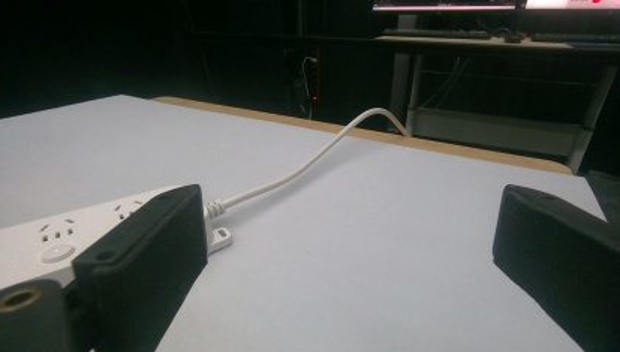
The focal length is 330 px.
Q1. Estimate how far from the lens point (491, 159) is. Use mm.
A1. Somewhere near 433 mm.

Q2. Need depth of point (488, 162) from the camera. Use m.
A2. Point (488, 162) sits about 0.392 m away.

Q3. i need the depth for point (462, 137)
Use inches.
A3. 66.1 in from the camera.

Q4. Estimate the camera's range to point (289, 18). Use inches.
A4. Estimated at 70.1 in.

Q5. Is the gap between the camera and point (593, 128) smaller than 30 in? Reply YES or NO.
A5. NO

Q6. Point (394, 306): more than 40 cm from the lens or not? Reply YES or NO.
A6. NO

